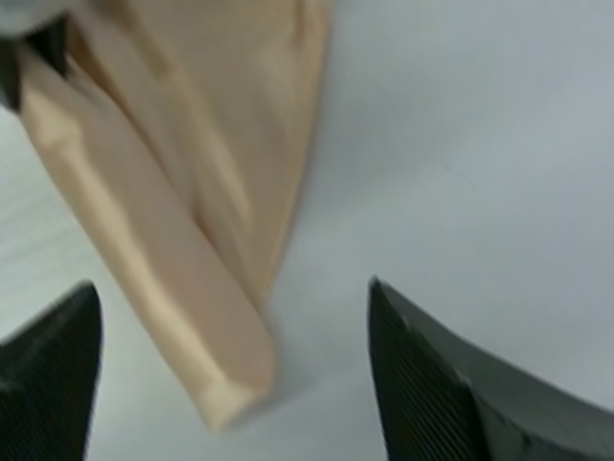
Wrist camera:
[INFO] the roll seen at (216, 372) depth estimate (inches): 9.9
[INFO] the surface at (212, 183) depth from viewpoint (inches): 10.9
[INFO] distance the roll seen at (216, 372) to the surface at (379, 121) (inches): 4.7
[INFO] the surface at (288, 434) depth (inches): 11.2
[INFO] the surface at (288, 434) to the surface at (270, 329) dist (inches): 1.7
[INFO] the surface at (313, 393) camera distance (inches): 11.2
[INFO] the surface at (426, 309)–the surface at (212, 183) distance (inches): 4.0
